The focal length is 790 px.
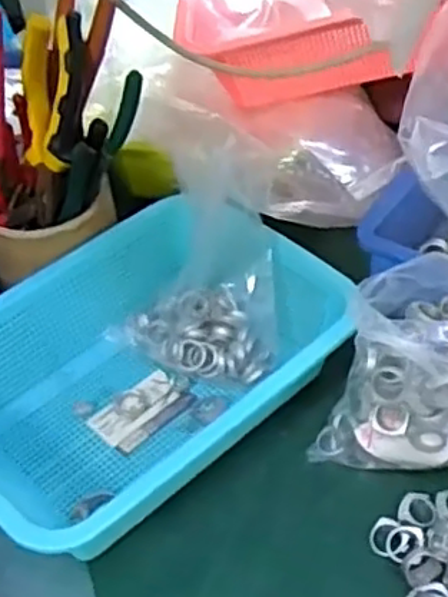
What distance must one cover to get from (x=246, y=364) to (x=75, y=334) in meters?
0.129

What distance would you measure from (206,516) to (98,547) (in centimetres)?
7.0

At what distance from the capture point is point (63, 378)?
581mm

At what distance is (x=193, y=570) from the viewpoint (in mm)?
468

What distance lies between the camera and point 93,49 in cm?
55.2

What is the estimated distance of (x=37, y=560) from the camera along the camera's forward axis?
488mm

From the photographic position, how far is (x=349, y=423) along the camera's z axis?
1.630 feet

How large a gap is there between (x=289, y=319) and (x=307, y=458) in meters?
0.101

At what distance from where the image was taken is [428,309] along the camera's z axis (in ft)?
1.644

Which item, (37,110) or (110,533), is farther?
(37,110)

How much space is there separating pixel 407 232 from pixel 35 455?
0.312 m

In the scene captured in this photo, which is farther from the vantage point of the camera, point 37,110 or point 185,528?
point 37,110

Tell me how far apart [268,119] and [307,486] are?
309 millimetres

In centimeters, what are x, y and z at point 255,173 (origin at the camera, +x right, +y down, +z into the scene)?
(2.1, -7.8, 52.0)

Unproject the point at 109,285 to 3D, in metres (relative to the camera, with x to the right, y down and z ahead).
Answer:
(-0.085, -0.008, 0.602)

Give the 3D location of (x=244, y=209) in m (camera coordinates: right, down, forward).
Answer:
(0.014, -0.057, 0.535)

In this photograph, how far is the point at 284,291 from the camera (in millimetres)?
557

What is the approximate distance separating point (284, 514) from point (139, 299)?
0.209 metres

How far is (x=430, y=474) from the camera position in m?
0.503

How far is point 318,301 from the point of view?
563 mm
